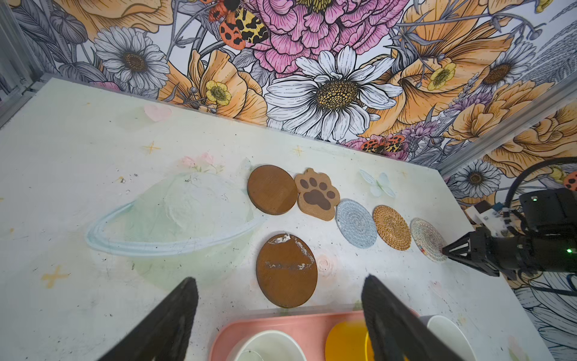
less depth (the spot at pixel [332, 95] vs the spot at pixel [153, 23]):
The spot at pixel [153, 23].
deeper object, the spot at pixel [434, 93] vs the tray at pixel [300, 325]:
The spot at pixel [434, 93].
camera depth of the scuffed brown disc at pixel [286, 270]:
34.3 cm.
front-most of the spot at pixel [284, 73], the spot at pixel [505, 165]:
The spot at pixel [284, 73].
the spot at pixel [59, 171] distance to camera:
31.2 cm.
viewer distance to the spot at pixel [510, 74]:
50.4 cm.
